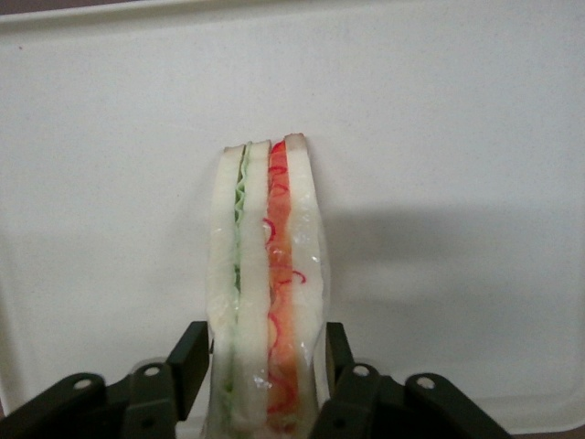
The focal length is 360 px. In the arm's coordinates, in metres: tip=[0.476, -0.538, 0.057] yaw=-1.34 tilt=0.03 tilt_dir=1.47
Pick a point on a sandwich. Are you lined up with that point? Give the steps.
Sandwich: at (264, 238)
Spot straight below the gripper: (268, 337)
Error right in the image ~ -0.001 m
Error up in the image ~ 0.047 m
Image right, in the arm's axes = (cos(yaw), sin(yaw)) = (cos(-1.34), sin(-1.34)) = (0.229, -0.973)
Image up, in the arm's axes = (-sin(yaw), cos(yaw)) = (0.973, 0.229)
Move = error right * image right + error up * image up = -0.001 * (0.229, -0.973) + 0.047 * (0.973, 0.229) = (0.046, 0.012) m
Target = tip + move = (0.476, -0.538) + (0.046, 0.012) = (0.522, -0.526) m
Distance to move = sqrt(0.046**2 + 0.012**2) = 0.048 m
Lined up (within 0.02 m)? 0.048 >= 0.02, so no
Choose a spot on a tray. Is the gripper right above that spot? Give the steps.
Tray: at (457, 110)
Spot straight below the gripper: (268, 337)
Error right in the image ~ 0.101 m
Error up in the image ~ 0.108 m
Image right, in the arm's axes = (cos(yaw), sin(yaw)) = (cos(-1.34), sin(-1.34)) = (0.229, -0.973)
Image up, in the arm's axes = (-sin(yaw), cos(yaw)) = (0.973, 0.229)
Move = error right * image right + error up * image up = 0.101 * (0.229, -0.973) + 0.108 * (0.973, 0.229) = (0.128, -0.074) m
Target = tip + move = (0.476, -0.538) + (0.128, -0.074) = (0.604, -0.612) m
Distance to move = sqrt(0.128**2 + (-0.074)**2) = 0.148 m
Lined up (within 0.02 m)? 0.148 >= 0.02, so no
